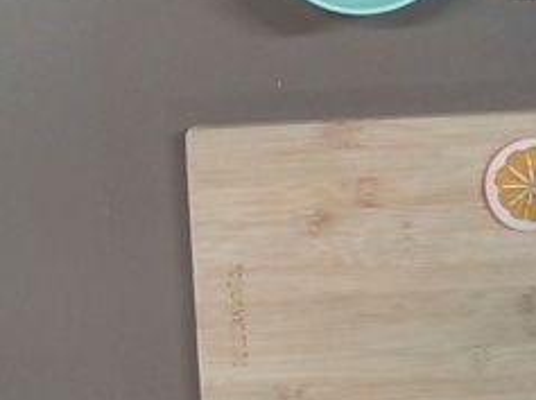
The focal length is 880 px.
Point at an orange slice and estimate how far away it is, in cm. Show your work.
Pixel: (528, 188)
Endpoints: (531, 138), (531, 229)
Apparent span = 229 − 138 = 91 px
True span ≈ 5.6 cm
Distance from the camera = focal length × true span ÷ apparent span = 880 × 5.6 ÷ 91 = 54.2 cm
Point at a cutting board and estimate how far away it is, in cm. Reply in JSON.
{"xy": [383, 333], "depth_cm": 55.6}
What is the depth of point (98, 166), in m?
0.556
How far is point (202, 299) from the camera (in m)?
0.554
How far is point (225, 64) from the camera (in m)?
0.543
